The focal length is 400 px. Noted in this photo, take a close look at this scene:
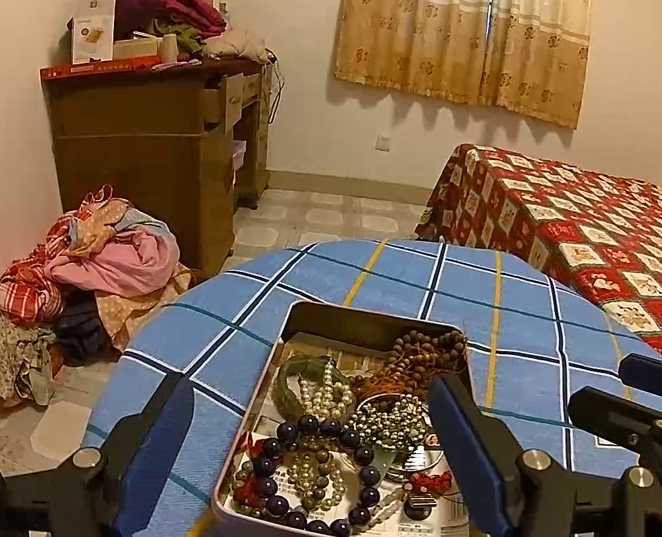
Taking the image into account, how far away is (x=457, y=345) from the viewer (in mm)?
300

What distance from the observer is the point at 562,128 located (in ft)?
6.667

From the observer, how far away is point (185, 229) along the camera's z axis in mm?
1235

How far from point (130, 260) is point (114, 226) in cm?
13.2

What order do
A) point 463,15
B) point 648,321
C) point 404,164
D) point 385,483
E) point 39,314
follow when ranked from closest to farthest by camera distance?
1. point 385,483
2. point 648,321
3. point 39,314
4. point 463,15
5. point 404,164

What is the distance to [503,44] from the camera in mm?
1770

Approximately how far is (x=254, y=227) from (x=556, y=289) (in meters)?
1.593

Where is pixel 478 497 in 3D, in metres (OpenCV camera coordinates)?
(0.034, 0.052, 0.075)

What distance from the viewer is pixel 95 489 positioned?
0.062 metres

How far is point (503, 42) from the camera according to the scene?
1.763 meters

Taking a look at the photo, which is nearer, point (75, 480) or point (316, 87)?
point (75, 480)

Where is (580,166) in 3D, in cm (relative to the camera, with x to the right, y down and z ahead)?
(161.2, -65.8, 212.6)

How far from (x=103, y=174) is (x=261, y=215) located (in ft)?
3.140

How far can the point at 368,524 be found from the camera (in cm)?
20.3

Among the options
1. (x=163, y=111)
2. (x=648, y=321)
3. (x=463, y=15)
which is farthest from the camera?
(x=463, y=15)

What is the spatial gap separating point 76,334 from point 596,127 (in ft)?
9.258

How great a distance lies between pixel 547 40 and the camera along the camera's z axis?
1728mm

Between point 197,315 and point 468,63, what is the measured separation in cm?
210.1

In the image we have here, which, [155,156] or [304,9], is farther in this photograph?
[304,9]

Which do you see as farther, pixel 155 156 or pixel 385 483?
pixel 155 156

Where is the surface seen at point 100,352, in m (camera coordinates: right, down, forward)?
(-0.700, 0.255, 1.042)

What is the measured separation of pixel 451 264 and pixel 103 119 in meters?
1.118

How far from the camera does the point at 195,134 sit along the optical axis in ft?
3.511
